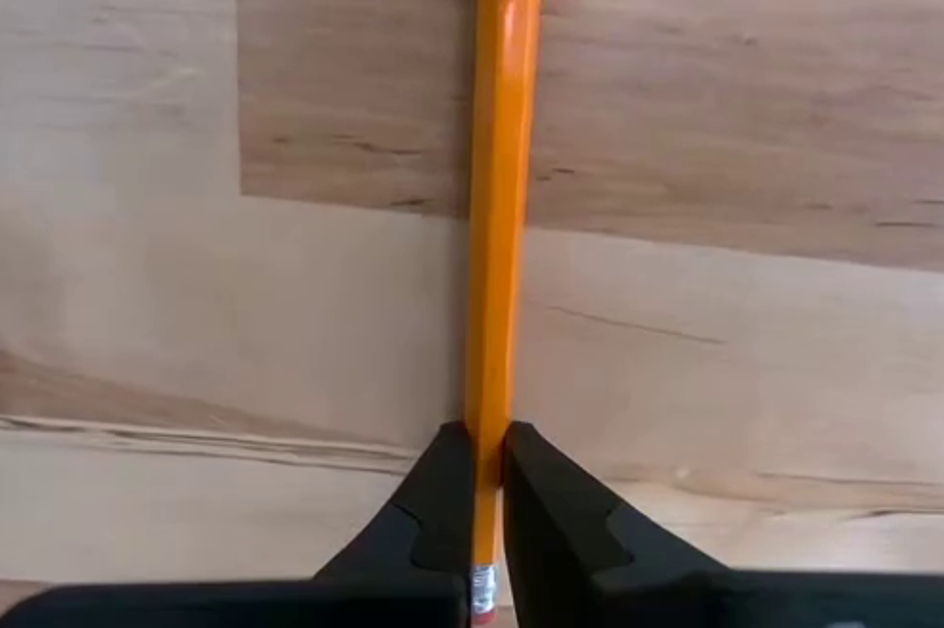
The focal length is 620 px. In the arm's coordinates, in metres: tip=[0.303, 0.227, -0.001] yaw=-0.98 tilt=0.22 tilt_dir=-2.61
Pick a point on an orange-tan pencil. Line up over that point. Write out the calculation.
Orange-tan pencil: at (498, 213)
Where the gripper would land: (491, 425)
Gap right in the image: about -0.002 m
Gap up in the image: about 0.042 m
Image right, in the arm's axes = (cos(yaw), sin(yaw)) = (cos(-0.98), sin(-0.98)) = (0.557, -0.830)
Image up, in the arm's axes = (-sin(yaw), cos(yaw)) = (0.830, 0.557)
Move = gap right * image right + gap up * image up = -0.002 * (0.557, -0.830) + 0.042 * (0.830, 0.557) = (0.034, 0.025) m
Goal = tip + move = (0.303, 0.227) + (0.034, 0.025) = (0.337, 0.252) m
Distance to move = sqrt(0.034^2 + 0.025^2) = 0.042 m
Lined up already (within 0.02 m)? 0.042 >= 0.02, so no
